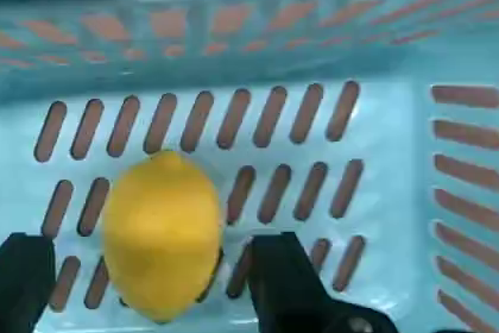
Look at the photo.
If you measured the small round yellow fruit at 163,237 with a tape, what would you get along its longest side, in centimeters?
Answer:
8.8 cm
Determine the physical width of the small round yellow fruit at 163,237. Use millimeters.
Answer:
62 mm
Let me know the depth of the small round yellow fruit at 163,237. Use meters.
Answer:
0.222 m
